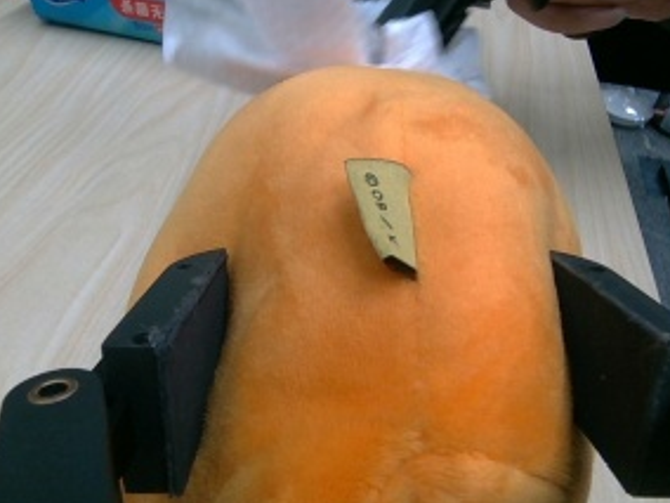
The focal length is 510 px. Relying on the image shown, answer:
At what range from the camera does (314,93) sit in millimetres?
99

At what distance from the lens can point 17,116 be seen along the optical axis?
266 mm

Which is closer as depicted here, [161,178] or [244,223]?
[244,223]

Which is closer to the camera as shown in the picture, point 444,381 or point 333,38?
point 444,381

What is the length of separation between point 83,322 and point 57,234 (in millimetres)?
49

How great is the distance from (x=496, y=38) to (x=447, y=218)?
13.20 inches

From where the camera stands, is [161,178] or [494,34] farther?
[494,34]

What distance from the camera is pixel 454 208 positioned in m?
0.082

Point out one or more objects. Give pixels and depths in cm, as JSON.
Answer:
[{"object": "wipe", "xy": [265, 22], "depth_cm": 12.8}, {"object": "fruit", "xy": [369, 360], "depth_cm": 7.2}, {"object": "small tan label", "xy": [385, 218], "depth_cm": 7.7}]

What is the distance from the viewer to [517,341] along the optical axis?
7.3 centimetres

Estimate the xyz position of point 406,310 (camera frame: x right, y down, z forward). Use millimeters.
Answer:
(10, 9, 74)

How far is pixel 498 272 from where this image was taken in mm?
78

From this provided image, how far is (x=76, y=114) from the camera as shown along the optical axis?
271 mm

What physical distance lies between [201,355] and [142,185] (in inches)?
7.14

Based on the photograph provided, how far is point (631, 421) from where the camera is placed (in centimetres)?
6.6

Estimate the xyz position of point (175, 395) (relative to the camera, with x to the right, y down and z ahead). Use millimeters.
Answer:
(-21, 19, 67)

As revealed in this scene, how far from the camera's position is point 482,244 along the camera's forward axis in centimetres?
8.0

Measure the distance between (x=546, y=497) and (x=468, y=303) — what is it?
2.7cm
